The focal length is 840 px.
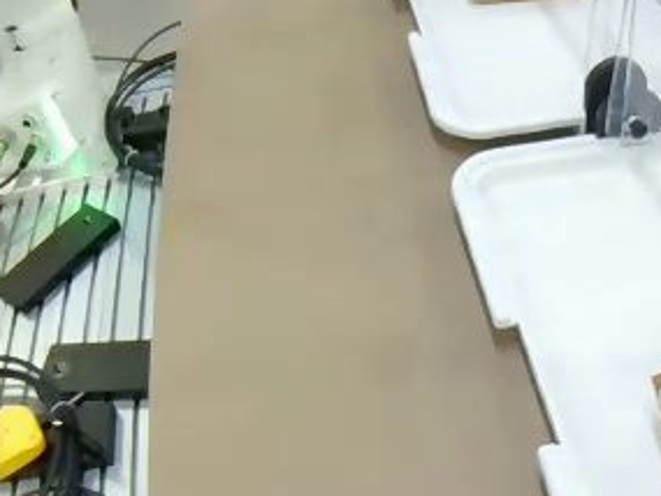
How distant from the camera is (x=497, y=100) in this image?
0.743 metres

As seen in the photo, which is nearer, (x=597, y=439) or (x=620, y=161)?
(x=597, y=439)

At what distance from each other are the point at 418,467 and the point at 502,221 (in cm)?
21.5

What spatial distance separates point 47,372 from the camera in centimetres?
77.6

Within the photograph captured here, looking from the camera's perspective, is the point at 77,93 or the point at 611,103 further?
the point at 77,93

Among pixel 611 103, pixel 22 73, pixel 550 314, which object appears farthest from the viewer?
pixel 22 73

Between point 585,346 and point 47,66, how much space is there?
72.6 centimetres

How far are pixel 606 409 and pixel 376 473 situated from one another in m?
0.147

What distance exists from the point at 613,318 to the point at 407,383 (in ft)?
0.481

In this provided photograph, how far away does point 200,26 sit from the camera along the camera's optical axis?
95.5cm

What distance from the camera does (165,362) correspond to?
0.589 metres

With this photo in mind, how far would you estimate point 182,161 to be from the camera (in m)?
0.760

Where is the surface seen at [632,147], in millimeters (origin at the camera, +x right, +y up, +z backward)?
(242, 85, -651)

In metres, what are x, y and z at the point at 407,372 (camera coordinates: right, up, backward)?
(0.049, -0.081, -0.548)

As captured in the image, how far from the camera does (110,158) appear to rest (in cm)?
101.6

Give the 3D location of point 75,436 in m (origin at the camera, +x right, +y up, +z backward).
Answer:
(-0.229, -0.161, -0.710)

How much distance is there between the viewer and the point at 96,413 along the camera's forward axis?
2.411 feet

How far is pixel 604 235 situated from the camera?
60.0cm

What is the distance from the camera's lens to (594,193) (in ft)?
2.080

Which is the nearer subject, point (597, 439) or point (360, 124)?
point (597, 439)

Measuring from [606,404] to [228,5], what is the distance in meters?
0.689

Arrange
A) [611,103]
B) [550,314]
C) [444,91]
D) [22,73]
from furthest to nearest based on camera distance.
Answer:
[22,73]
[444,91]
[611,103]
[550,314]

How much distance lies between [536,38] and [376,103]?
0.605ft
